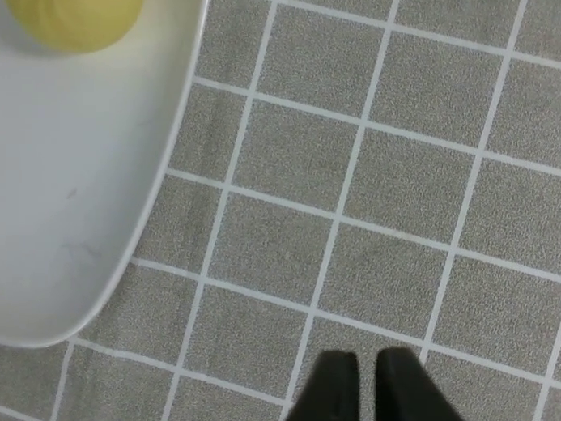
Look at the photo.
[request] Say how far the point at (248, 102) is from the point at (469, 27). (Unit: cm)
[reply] 9.8 centimeters
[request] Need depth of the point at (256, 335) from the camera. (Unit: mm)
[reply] 316 millimeters
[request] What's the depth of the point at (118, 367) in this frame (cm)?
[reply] 32.8 centimeters
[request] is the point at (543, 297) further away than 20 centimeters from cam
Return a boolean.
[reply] true
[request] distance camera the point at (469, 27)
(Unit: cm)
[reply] 29.8 centimeters
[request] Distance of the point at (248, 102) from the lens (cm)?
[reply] 31.8 centimeters
